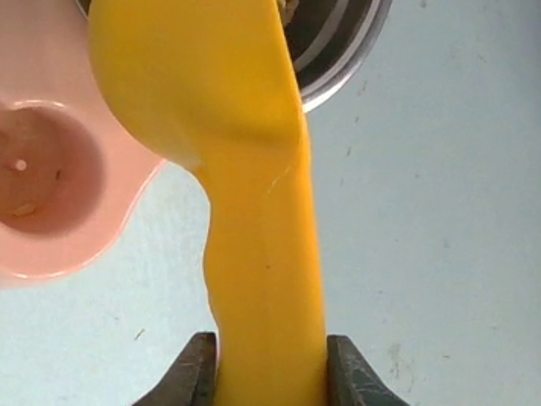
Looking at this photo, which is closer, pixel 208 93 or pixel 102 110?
pixel 208 93

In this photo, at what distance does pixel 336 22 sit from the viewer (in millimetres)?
242

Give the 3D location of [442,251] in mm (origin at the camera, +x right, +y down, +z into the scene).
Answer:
(103, 29, 385)

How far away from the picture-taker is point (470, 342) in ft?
1.39

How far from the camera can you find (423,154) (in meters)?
0.36

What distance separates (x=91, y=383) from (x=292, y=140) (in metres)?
0.16

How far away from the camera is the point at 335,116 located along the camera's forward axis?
1.018ft

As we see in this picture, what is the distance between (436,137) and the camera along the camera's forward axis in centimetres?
36.3

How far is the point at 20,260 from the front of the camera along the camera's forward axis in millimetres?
173

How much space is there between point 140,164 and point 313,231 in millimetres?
79

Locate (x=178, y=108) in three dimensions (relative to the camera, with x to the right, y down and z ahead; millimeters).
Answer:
(-19, -19, 137)

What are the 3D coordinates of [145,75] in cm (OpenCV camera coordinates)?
(-2.6, -2.6, 14.0)

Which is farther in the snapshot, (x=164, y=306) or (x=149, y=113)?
(x=164, y=306)

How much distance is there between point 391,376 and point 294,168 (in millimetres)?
274

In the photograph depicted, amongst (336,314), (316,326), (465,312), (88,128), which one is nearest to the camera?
(316,326)

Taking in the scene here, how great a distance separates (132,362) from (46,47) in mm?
137

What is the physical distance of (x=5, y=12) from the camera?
0.534ft

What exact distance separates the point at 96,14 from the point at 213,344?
75mm

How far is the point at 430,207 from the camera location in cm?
37.0

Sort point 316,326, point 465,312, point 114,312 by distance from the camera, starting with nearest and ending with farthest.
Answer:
point 316,326, point 114,312, point 465,312

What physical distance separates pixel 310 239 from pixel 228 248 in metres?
0.02

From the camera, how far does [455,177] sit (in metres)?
0.38

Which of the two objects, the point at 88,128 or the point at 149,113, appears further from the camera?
the point at 88,128
